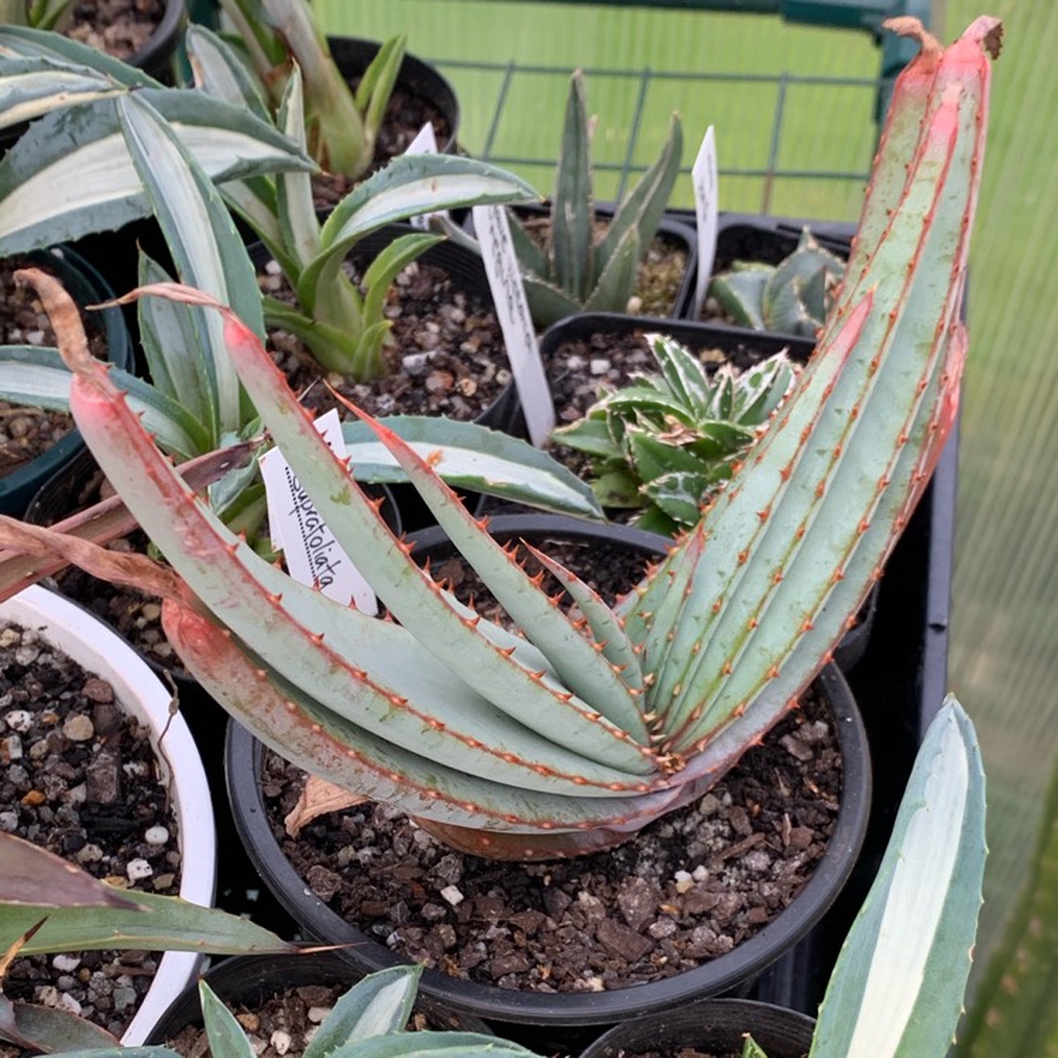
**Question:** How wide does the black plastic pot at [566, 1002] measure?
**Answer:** About 12.8 centimeters.

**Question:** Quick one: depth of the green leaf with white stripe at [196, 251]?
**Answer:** About 44.6 centimeters.

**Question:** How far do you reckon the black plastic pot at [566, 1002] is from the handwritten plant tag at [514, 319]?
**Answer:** About 20.0 centimeters.

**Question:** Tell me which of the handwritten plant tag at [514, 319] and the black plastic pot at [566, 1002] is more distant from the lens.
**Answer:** The handwritten plant tag.

